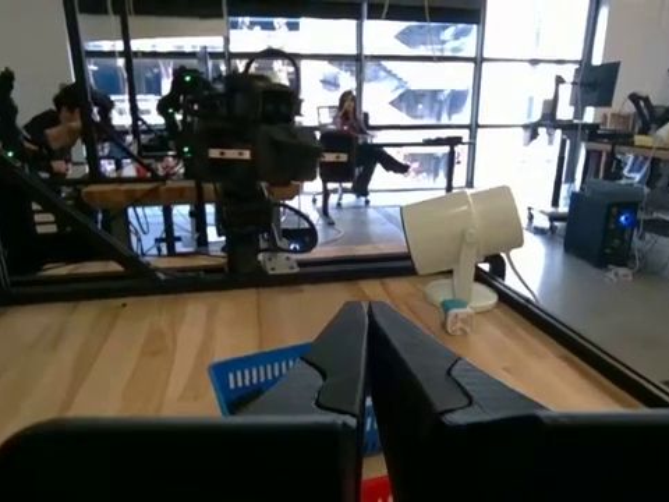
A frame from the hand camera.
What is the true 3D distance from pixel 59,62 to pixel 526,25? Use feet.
13.0 ft
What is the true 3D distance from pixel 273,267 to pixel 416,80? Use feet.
13.1 ft
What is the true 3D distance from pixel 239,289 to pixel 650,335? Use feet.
8.0 ft
